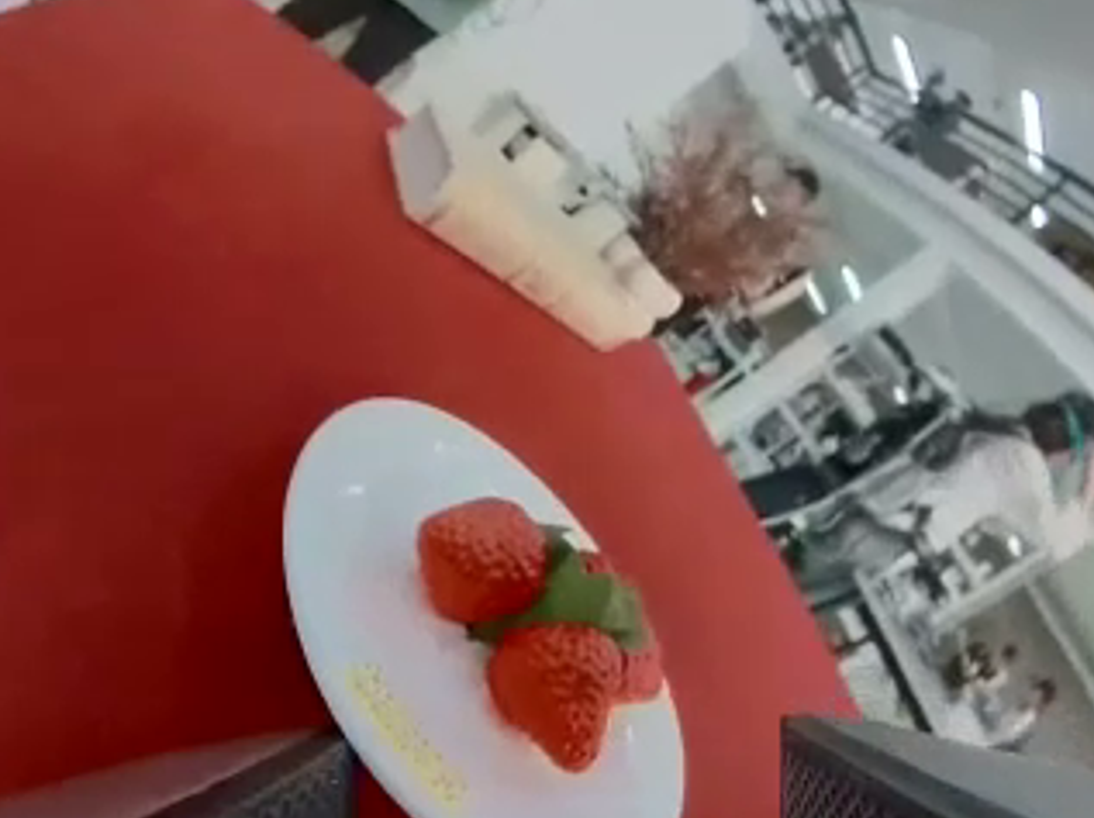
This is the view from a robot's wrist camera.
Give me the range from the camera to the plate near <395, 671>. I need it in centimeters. Its depth is about 11.3 cm.
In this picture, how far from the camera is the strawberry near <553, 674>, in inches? 4.8 in.
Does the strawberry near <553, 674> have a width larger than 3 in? no
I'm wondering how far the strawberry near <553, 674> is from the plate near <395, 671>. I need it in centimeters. That's roughly 3.8 cm.
